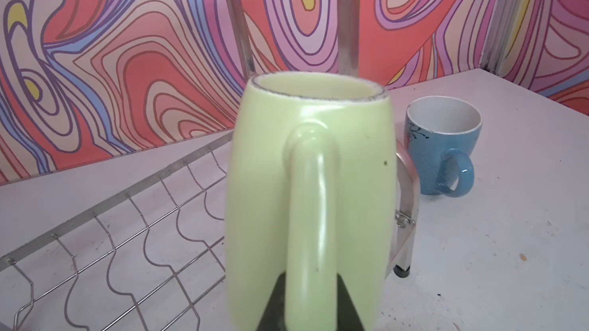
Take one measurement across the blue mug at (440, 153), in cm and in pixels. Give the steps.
True size: about 11.7 cm
Edges: (437, 194), (445, 96)
Size in pixels = sqrt((445 - 437)^2 + (194 - 96)^2) = 98 px
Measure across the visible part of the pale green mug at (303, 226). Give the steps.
True size: about 6.8 cm
Edges: (226, 223), (391, 231)
Size in pixels = sqrt((391 - 226)^2 + (231 - 223)^2) = 165 px
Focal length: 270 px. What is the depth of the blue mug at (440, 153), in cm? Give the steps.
Distance from the camera = focal length * true size / size in pixels = 270 * 11.7 / 98 = 32.2 cm
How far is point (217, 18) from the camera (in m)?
0.472
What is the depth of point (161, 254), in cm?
32.3
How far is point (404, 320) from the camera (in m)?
0.247
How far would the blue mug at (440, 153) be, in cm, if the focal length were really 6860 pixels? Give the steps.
Distance from the camera = focal length * true size / size in pixels = 6860 * 11.7 / 98 = 819.0 cm
